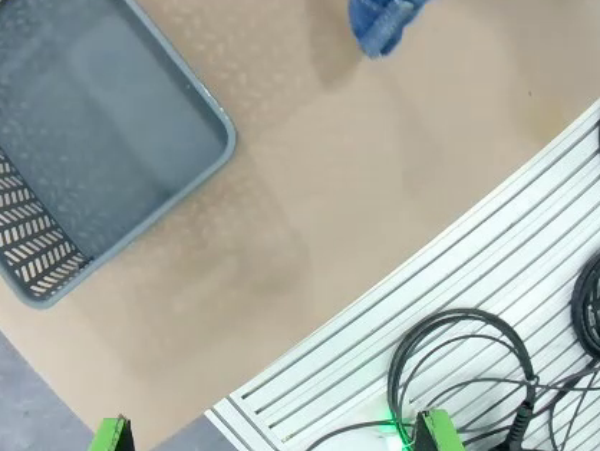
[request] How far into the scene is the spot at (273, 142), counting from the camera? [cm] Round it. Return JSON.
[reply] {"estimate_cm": 48}
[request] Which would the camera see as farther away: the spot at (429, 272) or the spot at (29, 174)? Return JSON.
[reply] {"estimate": "spot at (429, 272)"}
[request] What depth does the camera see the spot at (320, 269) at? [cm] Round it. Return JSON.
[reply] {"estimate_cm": 50}
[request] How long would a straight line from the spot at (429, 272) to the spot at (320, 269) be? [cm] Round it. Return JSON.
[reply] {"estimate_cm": 21}
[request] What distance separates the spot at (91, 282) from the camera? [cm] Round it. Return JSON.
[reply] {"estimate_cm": 51}
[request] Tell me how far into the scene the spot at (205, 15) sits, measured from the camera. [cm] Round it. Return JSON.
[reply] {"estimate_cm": 46}
